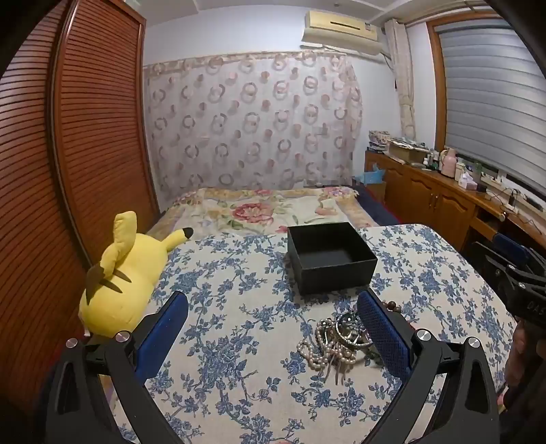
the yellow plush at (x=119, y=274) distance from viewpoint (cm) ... 48.2
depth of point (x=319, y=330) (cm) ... 26.0
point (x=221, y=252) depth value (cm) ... 43.4
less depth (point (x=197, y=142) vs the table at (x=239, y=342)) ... table at (x=239, y=342)
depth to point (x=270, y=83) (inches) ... 68.1
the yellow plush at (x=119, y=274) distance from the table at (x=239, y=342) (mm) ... 461
